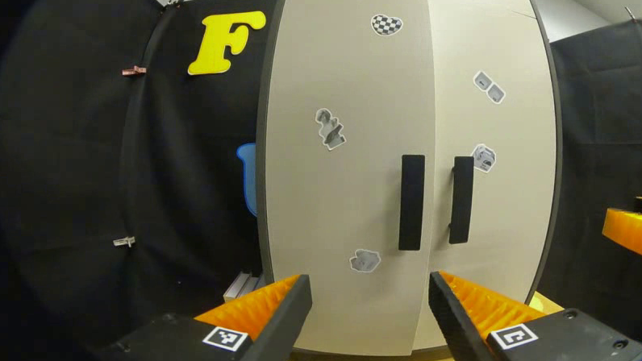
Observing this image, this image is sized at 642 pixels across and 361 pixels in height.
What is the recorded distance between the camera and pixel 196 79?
86.6 cm

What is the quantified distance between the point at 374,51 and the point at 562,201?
1064mm

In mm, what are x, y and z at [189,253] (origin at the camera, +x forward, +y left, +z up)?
(877, 518, -325)

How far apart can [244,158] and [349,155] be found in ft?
2.197

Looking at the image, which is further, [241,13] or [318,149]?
[241,13]

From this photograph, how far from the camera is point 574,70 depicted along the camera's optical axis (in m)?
0.608

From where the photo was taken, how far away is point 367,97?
12.82 inches

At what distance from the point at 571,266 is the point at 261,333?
4.652ft

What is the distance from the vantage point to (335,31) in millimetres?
325

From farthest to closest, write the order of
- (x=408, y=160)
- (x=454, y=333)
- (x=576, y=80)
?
(x=576, y=80)
(x=408, y=160)
(x=454, y=333)

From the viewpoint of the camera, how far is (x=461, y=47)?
309 millimetres

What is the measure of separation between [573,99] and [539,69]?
2.547 feet

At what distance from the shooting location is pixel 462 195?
12.12 inches

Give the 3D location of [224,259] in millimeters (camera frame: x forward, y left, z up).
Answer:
(913, 382, -346)

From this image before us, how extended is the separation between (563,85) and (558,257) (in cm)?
89.2

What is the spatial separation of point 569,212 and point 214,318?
4.148 ft

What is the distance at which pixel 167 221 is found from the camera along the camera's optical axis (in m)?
0.849

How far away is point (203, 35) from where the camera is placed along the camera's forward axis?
0.855 meters

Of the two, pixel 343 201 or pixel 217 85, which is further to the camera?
pixel 217 85

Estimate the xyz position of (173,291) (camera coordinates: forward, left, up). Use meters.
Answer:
(0.844, 0.626, -0.521)

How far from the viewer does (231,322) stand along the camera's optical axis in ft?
0.323

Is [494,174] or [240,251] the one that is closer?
[494,174]

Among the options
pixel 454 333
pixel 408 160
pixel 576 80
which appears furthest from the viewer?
pixel 576 80
